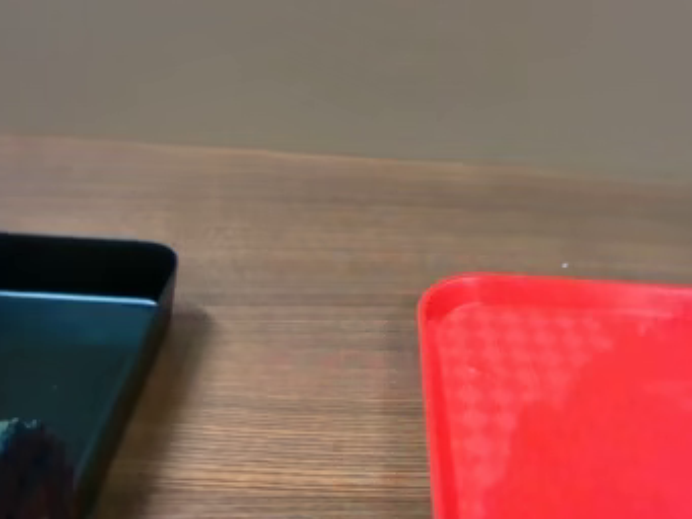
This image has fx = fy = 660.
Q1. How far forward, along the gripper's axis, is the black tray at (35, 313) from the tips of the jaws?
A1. 0.243 meters

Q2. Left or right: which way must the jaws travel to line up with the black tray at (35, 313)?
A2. left

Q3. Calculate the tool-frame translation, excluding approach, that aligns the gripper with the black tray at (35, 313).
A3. left by 0.207 meters / down by 0.133 meters

